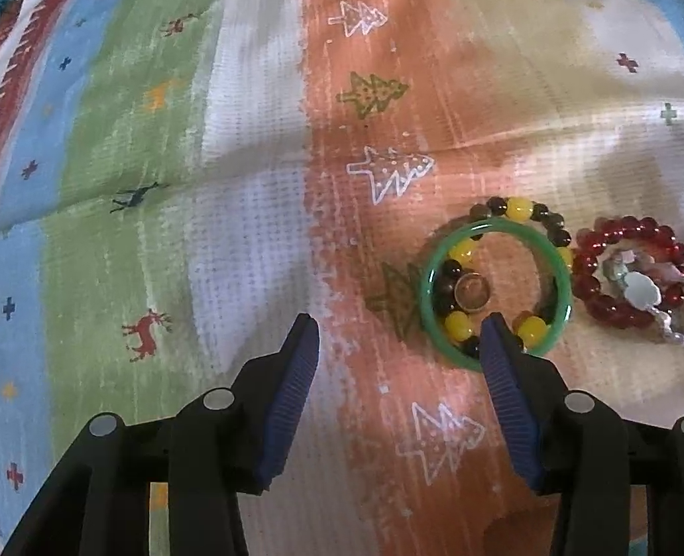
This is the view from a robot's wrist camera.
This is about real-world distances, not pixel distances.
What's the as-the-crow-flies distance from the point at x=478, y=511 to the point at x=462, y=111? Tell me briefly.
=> About 8.3 inches apart.
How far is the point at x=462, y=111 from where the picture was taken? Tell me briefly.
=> Estimated at 8.3 inches.
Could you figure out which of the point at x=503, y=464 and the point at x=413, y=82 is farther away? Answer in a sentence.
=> I think the point at x=413, y=82.
